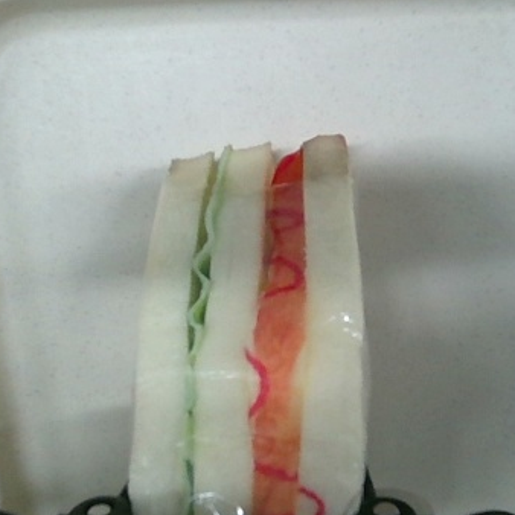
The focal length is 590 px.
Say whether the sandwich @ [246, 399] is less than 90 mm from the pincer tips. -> Yes.
